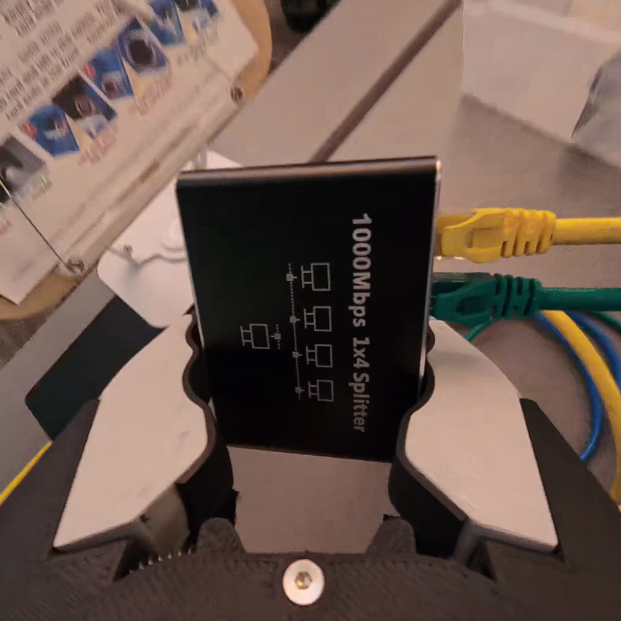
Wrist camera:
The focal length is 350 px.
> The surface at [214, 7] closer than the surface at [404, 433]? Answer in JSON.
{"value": false}
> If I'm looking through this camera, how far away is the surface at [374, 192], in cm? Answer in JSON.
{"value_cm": 7.9}
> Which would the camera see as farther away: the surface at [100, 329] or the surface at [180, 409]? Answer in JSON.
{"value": "surface at [100, 329]"}
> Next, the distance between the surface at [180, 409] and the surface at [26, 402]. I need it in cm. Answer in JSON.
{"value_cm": 45.5}
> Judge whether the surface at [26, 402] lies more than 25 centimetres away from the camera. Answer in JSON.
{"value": true}
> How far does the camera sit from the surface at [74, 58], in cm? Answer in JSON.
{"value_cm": 25.0}
